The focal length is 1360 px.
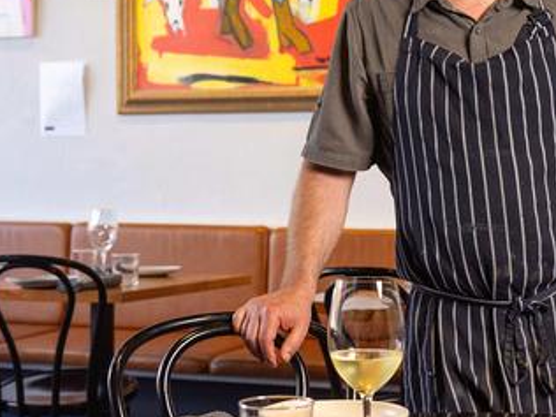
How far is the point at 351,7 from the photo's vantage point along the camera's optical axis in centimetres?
229

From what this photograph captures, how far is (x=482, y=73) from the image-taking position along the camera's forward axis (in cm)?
212

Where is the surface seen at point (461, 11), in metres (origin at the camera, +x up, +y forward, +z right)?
(0.32, 2.20, 0.30)

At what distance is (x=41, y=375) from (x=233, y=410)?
0.75 metres

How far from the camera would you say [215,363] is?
15.6 feet

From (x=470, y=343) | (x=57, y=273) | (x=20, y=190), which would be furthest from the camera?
(x=20, y=190)

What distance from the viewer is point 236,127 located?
5.47m

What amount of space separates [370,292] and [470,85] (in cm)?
84

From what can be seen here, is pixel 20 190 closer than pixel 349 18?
No

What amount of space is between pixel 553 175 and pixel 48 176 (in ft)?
13.0

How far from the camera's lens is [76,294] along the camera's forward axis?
407 centimetres

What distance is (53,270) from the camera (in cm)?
406

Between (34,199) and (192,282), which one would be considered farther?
(34,199)

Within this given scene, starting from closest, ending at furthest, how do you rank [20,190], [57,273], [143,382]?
[57,273] → [143,382] → [20,190]

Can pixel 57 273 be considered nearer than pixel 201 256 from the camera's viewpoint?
Yes

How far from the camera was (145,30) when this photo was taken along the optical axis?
555cm

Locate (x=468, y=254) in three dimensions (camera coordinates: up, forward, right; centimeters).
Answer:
(-7, 209, 29)

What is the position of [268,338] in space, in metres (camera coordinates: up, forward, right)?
(-0.17, 1.79, -0.01)

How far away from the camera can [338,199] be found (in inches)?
88.8

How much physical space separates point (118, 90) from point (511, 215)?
3.70 meters

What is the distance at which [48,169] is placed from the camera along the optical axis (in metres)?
5.80

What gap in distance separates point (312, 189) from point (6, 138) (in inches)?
151

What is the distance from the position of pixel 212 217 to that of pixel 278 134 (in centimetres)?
45
